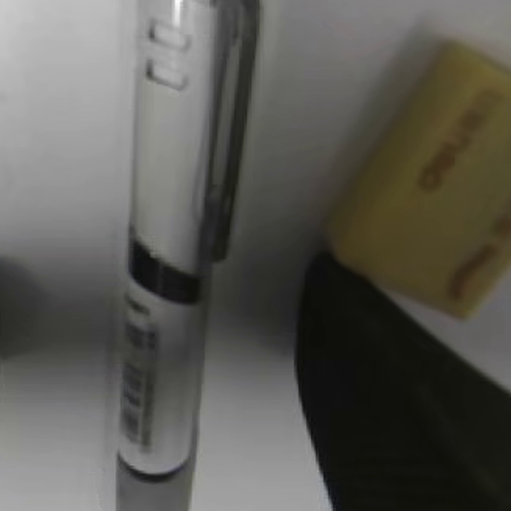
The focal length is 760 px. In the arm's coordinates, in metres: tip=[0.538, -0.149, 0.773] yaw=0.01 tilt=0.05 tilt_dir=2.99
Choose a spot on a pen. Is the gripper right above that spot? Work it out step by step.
Pen: at (197, 0)
Going straight down, the gripper lands at: (150, 316)
Error right in the picture ~ 0.006 m
Error up in the picture ~ 0.053 m
Picture right, in the arm's axes = (cos(yaw), sin(yaw)) = (cos(0.01), sin(0.01)) = (1.000, 0.010)
Picture up, in the arm's axes = (-sin(yaw), cos(yaw)) = (-0.010, 1.000)
Move = error right * picture right + error up * picture up = 0.006 * (1.000, 0.010) + 0.053 * (-0.010, 1.000) = (0.005, 0.053) m
New position = tip + move = (0.538, -0.149) + (0.005, 0.053) = (0.543, -0.096) m
Distance to move = sqrt(0.005**2 + 0.053**2) = 0.053 m
Lined up (within 0.02 m)? 0.053 >= 0.02, so no
